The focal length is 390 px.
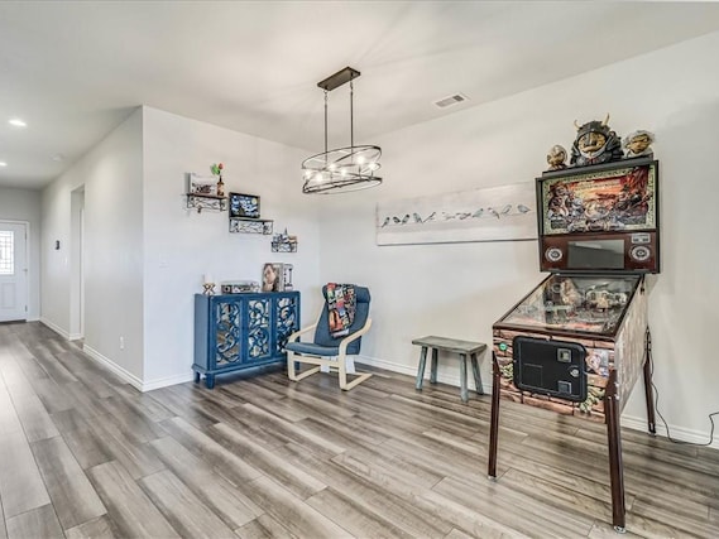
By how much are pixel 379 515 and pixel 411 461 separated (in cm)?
56

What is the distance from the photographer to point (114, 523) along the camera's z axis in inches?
72.2

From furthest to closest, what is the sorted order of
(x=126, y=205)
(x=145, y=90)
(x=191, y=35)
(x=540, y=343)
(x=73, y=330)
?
(x=73, y=330)
(x=126, y=205)
(x=145, y=90)
(x=191, y=35)
(x=540, y=343)

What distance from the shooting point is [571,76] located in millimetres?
3178

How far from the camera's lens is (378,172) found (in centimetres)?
465

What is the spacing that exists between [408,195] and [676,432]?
2996 millimetres

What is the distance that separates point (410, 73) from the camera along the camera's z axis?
3121mm

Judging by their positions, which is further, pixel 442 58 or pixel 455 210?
pixel 455 210

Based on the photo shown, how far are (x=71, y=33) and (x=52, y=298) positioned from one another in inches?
248

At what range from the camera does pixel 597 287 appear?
2.68 m

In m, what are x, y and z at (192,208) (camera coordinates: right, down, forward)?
(-1.75, -0.63, 4.08)

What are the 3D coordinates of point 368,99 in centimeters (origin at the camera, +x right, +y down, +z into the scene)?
(8, -156, 359)

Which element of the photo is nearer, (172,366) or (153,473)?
(153,473)

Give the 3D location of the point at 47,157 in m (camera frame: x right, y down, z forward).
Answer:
(-4.40, -1.58, 5.44)

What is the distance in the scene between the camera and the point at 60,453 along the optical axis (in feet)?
8.21

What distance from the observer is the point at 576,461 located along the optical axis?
2.46 meters

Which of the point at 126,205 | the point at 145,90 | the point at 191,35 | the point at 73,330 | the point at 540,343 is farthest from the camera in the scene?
the point at 73,330

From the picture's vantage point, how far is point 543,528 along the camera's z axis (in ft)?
6.06

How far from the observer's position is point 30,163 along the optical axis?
5.79 meters

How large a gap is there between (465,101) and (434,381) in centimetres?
271

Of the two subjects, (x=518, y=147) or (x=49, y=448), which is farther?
(x=518, y=147)

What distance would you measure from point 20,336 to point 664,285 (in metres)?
8.50

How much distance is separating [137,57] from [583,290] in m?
3.56
